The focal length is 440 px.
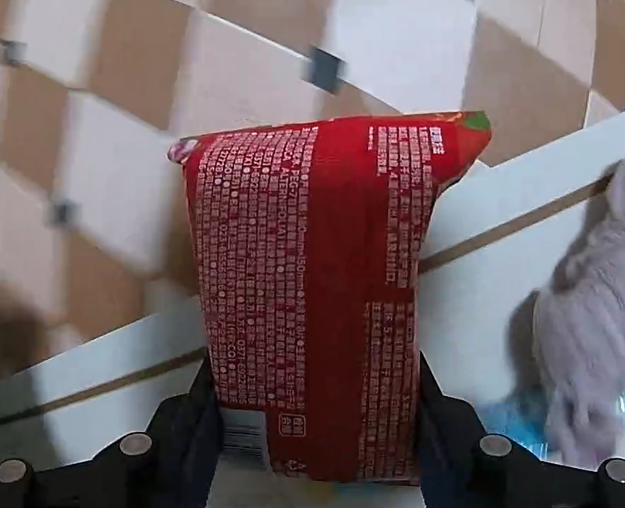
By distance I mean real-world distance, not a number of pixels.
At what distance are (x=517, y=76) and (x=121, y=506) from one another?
0.145m

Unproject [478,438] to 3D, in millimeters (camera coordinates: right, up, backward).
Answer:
(32, -36, -76)

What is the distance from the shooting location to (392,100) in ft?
0.400

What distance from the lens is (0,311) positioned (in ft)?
0.511

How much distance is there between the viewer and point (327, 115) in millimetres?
125

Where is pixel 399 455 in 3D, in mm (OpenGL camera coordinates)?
(20, -47, -93)

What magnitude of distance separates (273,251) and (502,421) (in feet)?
0.328

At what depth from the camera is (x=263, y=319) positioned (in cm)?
9.0

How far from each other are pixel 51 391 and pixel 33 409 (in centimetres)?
2.1

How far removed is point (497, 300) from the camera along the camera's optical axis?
13.0 cm

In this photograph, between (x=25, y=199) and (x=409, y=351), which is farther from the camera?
(x=25, y=199)

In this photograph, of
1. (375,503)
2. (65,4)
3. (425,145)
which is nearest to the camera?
(425,145)

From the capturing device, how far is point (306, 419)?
0.093m

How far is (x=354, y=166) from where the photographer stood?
84 millimetres

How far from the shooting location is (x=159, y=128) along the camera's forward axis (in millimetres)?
132

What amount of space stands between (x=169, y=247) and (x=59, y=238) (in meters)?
0.048

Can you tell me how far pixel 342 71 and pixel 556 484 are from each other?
11.9 centimetres

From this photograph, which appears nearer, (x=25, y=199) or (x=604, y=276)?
(x=604, y=276)

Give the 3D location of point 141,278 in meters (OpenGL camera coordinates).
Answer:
(-0.059, -0.008, -0.143)

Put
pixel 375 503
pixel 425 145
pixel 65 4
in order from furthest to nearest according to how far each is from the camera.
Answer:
pixel 375 503 > pixel 65 4 > pixel 425 145

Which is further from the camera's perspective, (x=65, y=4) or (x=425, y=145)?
(x=65, y=4)

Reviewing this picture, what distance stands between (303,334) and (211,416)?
0.028 metres

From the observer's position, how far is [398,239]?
0.084 m
